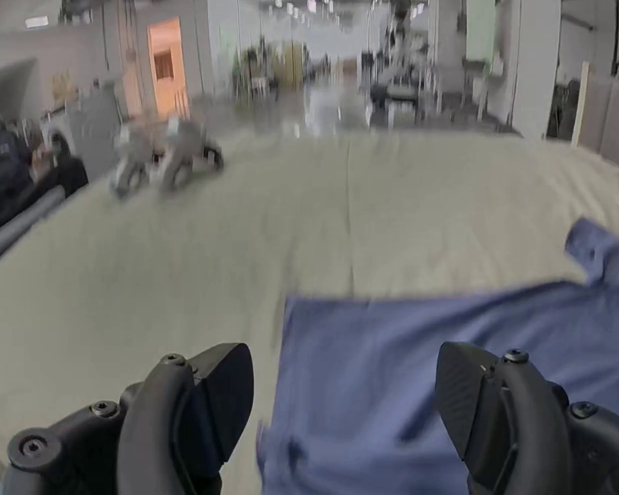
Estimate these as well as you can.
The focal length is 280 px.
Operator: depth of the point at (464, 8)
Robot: Roughly 353 cm
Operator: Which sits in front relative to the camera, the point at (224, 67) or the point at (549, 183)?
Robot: The point at (549, 183)
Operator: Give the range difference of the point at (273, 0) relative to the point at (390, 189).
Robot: Roughly 450 cm
